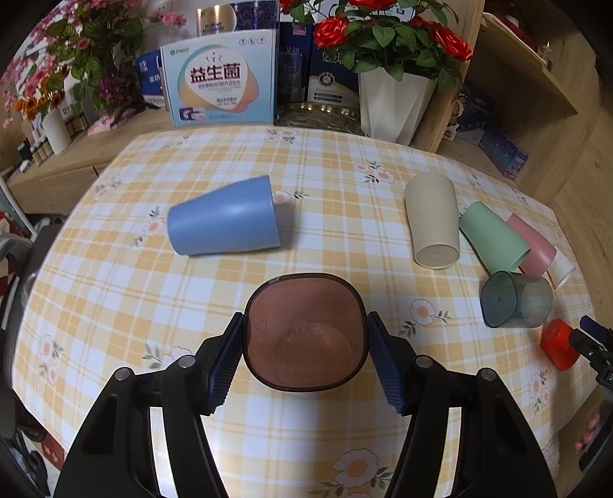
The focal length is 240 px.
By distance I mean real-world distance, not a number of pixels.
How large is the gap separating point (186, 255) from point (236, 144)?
0.24 meters

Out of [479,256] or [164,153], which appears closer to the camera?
[479,256]

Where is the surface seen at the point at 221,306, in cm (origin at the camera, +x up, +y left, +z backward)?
(-4.8, 7.7, -20.6)

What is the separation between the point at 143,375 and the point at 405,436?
203 millimetres

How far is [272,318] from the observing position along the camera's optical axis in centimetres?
10.5

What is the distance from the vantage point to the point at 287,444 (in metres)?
0.14

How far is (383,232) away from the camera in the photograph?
10.93 inches

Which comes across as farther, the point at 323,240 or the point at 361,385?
the point at 323,240

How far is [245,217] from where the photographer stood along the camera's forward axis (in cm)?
19.6

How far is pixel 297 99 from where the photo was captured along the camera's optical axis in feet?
1.89

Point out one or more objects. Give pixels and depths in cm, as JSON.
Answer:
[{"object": "beige cup", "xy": [433, 222], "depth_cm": 22.6}, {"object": "blue cup", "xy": [226, 220], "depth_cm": 19.6}, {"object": "flower pot", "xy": [390, 100], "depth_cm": 36.5}, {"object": "translucent brown cup", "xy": [304, 331], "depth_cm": 10.2}, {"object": "green cup", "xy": [490, 238], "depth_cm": 23.5}]

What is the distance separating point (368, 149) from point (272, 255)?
0.30 metres

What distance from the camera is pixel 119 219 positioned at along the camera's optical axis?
25.6cm

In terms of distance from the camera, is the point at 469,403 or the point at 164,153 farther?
the point at 164,153

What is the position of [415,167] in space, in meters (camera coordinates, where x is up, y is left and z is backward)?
(0.161, -0.205, -0.386)

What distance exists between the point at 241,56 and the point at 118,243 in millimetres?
436

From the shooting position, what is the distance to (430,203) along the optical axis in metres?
0.24

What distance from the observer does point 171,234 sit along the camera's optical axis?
0.20 metres
